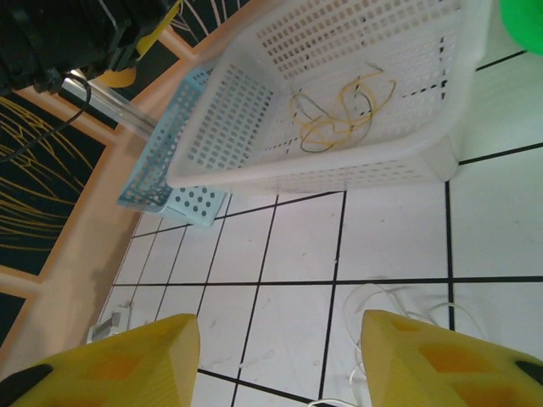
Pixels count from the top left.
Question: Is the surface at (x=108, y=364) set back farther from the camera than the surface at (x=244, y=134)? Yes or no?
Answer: No

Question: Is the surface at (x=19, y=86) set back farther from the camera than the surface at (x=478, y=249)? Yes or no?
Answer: No

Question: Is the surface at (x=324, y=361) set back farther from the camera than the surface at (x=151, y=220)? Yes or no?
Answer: No

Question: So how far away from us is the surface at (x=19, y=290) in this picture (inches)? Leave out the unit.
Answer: 24

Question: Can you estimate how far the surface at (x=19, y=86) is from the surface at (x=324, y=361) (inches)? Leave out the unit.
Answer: 12

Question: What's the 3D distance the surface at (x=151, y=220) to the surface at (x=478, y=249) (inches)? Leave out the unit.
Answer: 22

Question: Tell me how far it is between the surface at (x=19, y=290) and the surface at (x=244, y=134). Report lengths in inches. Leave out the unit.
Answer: 20

